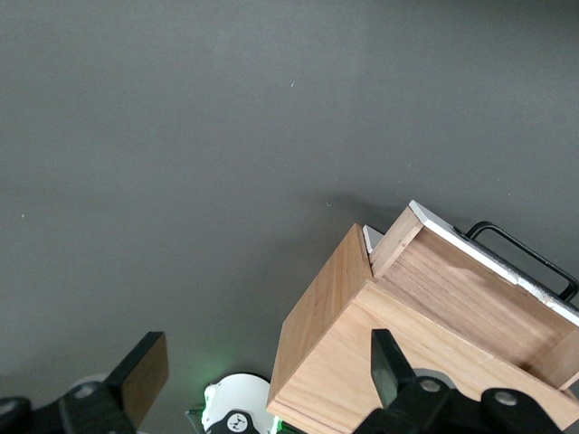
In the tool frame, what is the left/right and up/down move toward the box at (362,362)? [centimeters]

In the tool frame, pointing the fingers straight at the box at (362,362) calls for a shift of 10.1 cm to the right and 14.6 cm down.

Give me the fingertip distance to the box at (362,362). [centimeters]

Distance from the fingertips to the box at (362,362): 33.0 cm.

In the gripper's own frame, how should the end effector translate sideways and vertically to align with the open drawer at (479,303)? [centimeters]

It's 27.5 cm to the right and 8.4 cm down in the gripper's frame.

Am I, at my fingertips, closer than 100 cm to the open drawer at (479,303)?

Yep

